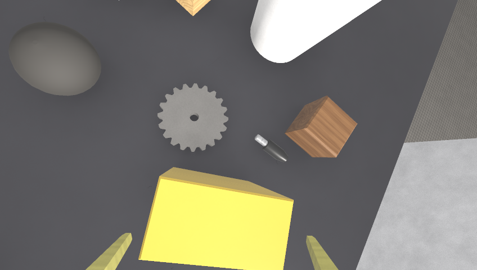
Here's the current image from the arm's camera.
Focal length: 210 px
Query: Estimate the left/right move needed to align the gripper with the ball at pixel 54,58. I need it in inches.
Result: 3.6 to the left
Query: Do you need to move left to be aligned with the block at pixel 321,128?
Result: No
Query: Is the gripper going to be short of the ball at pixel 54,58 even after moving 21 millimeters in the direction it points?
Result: Yes
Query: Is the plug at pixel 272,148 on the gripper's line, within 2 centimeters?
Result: No
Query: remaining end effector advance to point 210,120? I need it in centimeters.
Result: 8.4
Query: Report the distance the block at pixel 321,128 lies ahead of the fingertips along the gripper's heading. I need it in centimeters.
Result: 7.6
